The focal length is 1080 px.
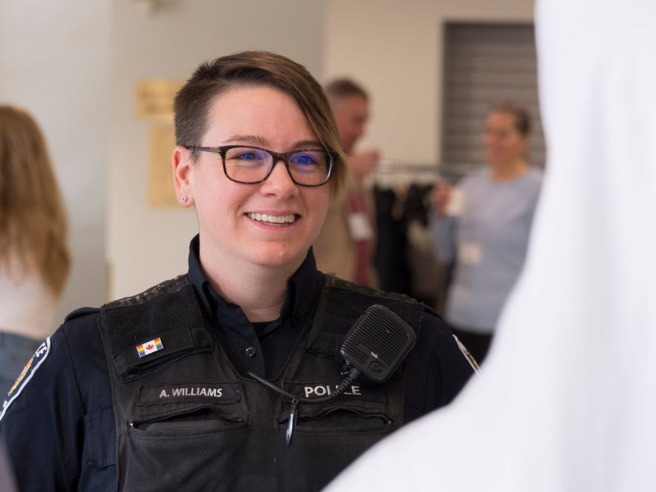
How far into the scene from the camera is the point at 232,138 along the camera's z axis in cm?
169

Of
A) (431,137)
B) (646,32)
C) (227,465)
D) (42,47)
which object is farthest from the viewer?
(431,137)

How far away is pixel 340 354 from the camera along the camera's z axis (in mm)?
1659

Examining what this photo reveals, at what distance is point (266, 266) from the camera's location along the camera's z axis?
65.8 inches

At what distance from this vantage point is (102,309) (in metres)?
1.73

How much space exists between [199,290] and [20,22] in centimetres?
257

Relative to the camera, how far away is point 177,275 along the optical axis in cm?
189

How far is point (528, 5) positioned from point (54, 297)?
531cm

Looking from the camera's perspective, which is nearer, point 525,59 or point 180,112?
point 180,112

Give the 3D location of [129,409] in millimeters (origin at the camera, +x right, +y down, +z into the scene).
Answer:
(-292, 241, 1602)

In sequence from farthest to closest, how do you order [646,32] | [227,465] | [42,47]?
[42,47] → [227,465] → [646,32]

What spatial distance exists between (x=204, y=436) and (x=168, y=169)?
4.48 ft

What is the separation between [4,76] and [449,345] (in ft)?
9.27

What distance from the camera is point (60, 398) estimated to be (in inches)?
64.6

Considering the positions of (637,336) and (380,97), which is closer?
(637,336)

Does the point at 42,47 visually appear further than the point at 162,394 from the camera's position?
Yes

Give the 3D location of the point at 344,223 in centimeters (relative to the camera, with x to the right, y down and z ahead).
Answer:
(5, -7, 349)

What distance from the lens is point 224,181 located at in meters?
1.68

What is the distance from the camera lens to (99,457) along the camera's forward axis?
161cm

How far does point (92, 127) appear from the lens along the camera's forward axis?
3690 mm

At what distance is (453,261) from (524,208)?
2.67 feet

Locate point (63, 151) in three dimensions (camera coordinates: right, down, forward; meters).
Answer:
(-0.93, -0.33, 3.83)

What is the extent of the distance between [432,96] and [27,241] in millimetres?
5004
